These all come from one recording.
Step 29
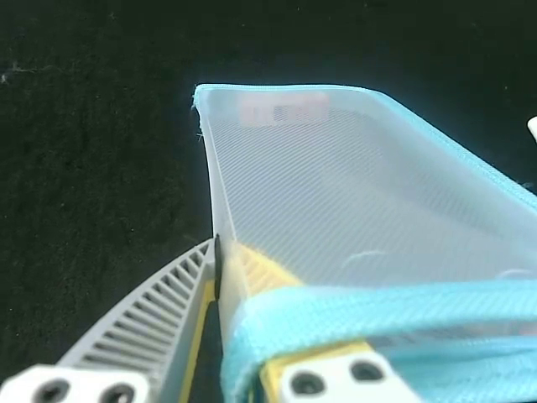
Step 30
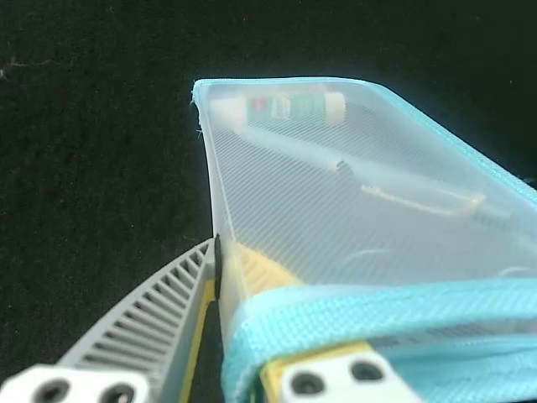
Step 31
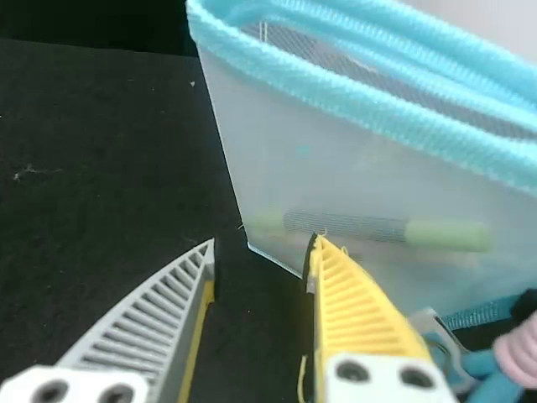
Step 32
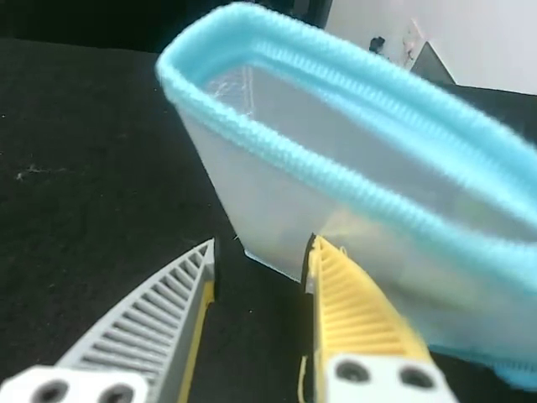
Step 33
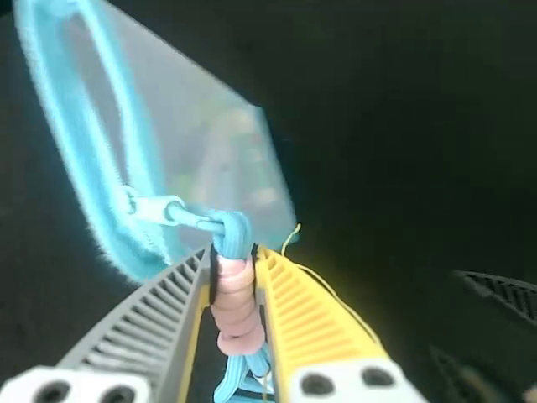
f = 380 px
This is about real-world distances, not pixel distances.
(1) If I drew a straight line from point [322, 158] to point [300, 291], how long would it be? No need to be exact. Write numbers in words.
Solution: two hundred forty-five millimetres
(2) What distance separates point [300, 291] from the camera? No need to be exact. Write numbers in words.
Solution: one hundred eight millimetres
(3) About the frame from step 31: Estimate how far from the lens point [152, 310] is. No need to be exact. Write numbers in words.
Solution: one hundred two millimetres
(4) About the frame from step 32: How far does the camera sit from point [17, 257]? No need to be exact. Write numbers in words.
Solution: two hundred seventy-seven millimetres
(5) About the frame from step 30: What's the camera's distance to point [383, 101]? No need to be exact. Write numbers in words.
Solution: two hundred seventy-two millimetres
